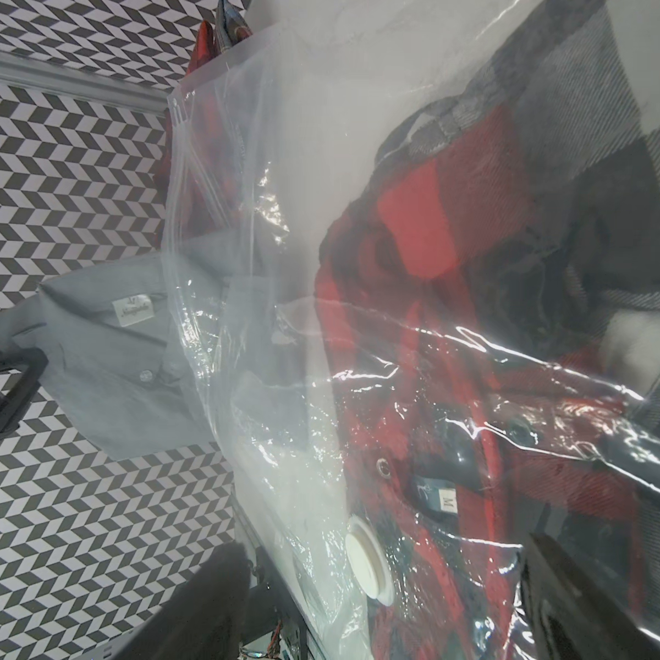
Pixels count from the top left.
Q: From the fingertips, how far forward (along the gripper axis) is the red plaid shirt at pixel column 485, row 418 (millimetres)?
A: 58 mm.
Q: How far should you strafe to line up with the red plaid shirt at pixel column 485, row 418 (millimetres)?
A: Right by 52 mm.
